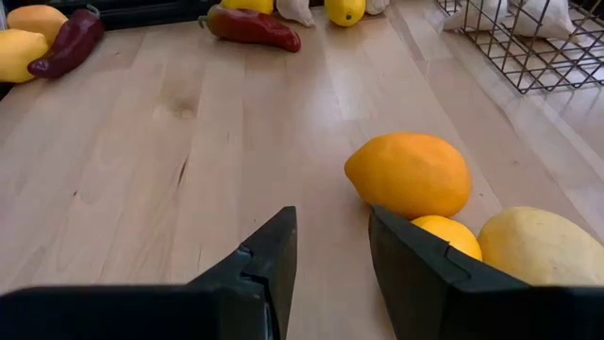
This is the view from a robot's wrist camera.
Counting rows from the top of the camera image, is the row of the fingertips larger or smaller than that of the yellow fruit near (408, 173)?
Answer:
larger
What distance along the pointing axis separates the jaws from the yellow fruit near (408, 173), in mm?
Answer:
75 millimeters
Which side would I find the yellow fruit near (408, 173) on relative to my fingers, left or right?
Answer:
right
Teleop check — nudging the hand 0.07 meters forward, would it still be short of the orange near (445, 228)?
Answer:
no
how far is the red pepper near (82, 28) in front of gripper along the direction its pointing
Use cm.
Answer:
32.1 centimeters
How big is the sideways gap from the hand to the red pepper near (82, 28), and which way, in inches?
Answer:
left: 11.2 inches
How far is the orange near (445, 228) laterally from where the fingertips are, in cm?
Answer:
right: 6.7 centimeters
